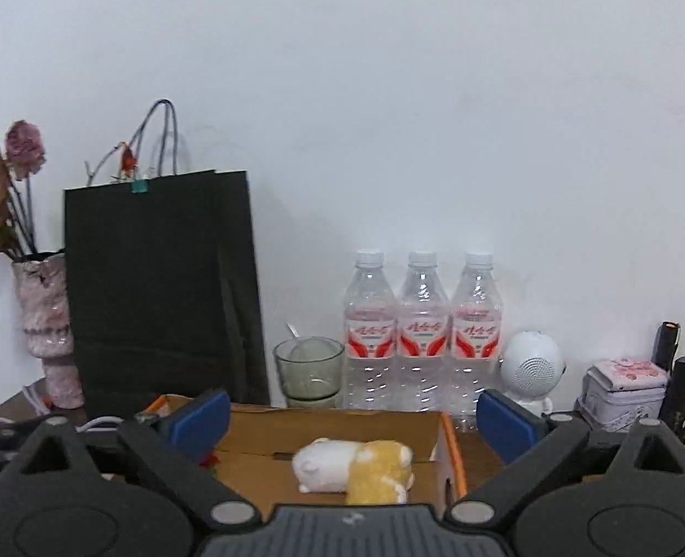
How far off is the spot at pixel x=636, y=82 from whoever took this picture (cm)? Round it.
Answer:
38
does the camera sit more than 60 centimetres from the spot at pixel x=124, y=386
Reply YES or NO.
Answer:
NO
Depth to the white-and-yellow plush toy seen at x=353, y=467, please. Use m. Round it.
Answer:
0.35
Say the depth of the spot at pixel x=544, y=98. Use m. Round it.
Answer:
0.41
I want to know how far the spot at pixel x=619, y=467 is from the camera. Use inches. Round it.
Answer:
2
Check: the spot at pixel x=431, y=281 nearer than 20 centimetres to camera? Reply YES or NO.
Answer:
NO
